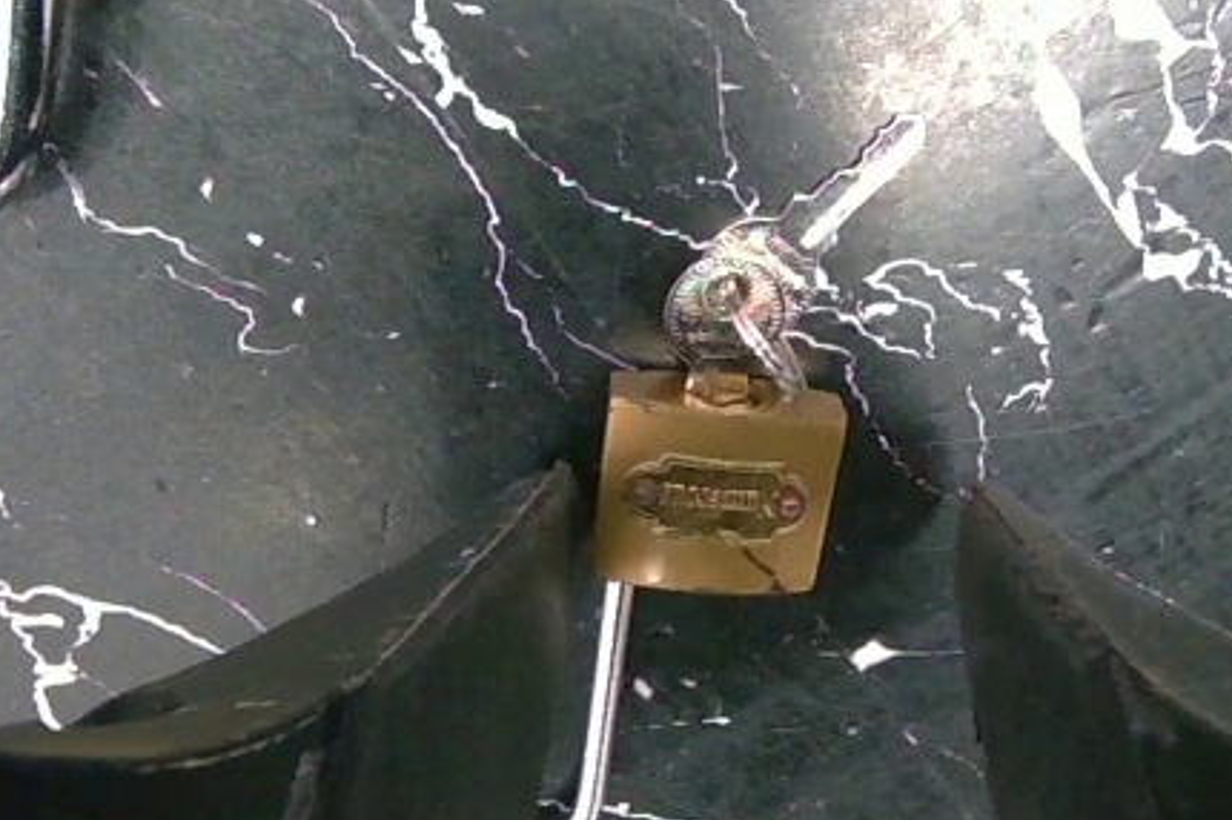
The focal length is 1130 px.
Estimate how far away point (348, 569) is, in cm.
14.9
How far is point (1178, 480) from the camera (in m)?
0.164
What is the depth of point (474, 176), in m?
0.133
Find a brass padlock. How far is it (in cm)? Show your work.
Pixel: (720, 465)
Opposite edges: (604, 471), (832, 494)
Size in the image = sqrt((832 - 604)^2 + (494 - 471)^2) = 229 px
True size ≈ 2.8 cm
Distance from the camera = focal length * true size / size in the image = 1130 * 2.8 / 229 = 13.8 cm
